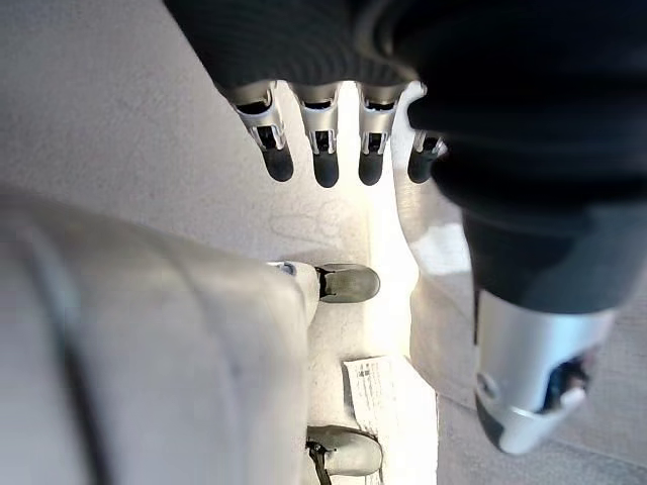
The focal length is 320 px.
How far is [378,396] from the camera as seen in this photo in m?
0.60

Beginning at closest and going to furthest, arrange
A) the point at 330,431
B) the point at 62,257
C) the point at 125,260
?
the point at 62,257 → the point at 125,260 → the point at 330,431

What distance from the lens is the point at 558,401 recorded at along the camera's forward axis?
0.263ft

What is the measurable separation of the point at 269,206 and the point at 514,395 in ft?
1.92

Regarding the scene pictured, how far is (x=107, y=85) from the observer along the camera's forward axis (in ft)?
2.05

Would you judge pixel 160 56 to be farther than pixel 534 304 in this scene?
Yes

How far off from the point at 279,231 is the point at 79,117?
44.5cm

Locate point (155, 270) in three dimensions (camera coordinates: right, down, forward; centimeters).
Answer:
(-6.5, 0.4, 11.8)

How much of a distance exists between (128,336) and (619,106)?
0.12 metres

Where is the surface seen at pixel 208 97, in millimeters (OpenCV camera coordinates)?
(-245, -329, 639)

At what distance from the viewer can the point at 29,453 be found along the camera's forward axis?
0.07 m

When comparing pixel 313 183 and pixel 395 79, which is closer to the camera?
pixel 395 79

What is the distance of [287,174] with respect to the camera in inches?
6.77

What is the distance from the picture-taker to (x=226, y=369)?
0.13 metres

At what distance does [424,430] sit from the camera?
595 millimetres

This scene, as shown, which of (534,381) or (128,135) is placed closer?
(534,381)

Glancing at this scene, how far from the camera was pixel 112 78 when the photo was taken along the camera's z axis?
0.63m

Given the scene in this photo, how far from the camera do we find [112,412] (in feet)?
0.29

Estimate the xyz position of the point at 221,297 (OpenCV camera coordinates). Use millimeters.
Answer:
(-51, 17, 148)

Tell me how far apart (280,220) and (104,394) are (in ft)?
1.81

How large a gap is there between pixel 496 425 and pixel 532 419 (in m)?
0.01

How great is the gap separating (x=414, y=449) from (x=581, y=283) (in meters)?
0.65

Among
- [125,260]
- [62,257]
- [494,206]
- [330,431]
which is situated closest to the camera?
[494,206]
